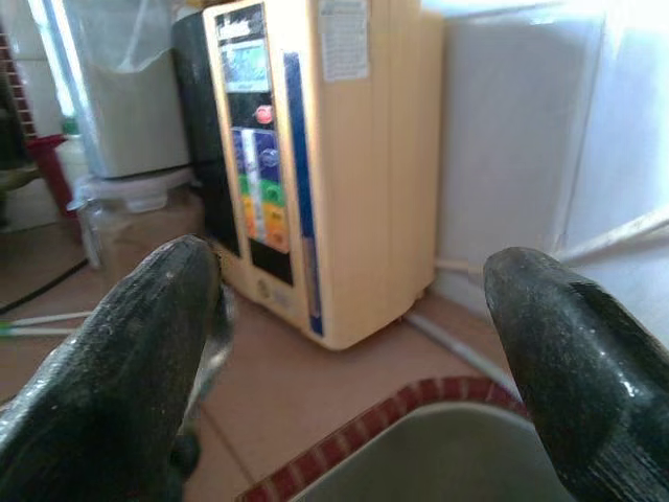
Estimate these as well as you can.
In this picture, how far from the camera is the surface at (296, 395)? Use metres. 0.338
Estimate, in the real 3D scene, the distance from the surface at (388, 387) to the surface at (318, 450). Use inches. 3.2
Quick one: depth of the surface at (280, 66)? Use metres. 0.281
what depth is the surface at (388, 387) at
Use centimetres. 34.2
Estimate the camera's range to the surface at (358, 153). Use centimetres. 30.3
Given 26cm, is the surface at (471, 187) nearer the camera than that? no
